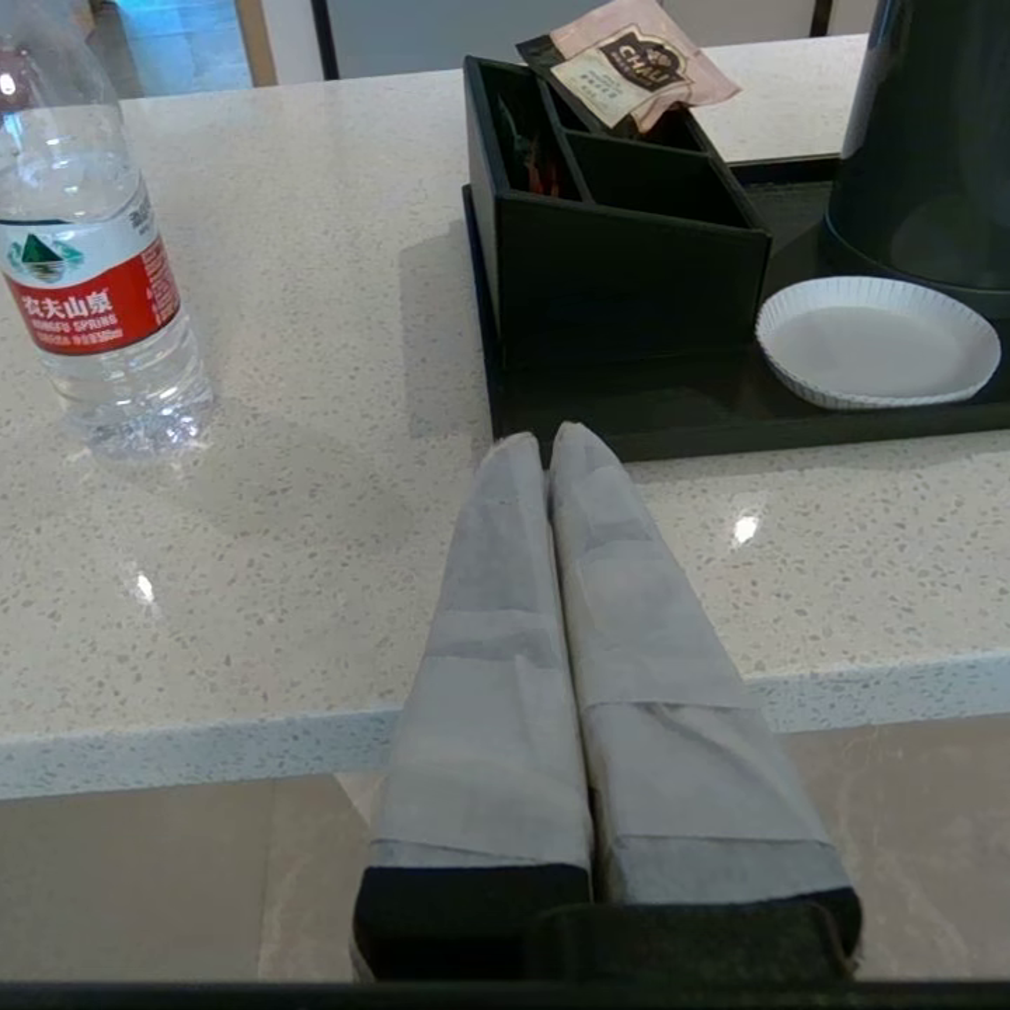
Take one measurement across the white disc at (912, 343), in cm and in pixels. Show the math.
Real size ≈ 10.4 cm
Endpoints: (758, 343), (1000, 343)
Size in pixels = 1000 - 758 = 242 px
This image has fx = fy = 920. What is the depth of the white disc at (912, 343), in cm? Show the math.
Depth = focal length * real size / size in pixels = 920 * 10.4 / 242 = 39.5 cm
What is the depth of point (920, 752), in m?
1.313
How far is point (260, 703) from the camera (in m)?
0.316
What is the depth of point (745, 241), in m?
0.392
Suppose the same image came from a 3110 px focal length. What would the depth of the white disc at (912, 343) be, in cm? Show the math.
Depth = focal length * real size / size in pixels = 3110 * 10.4 / 242 = 133.7 cm
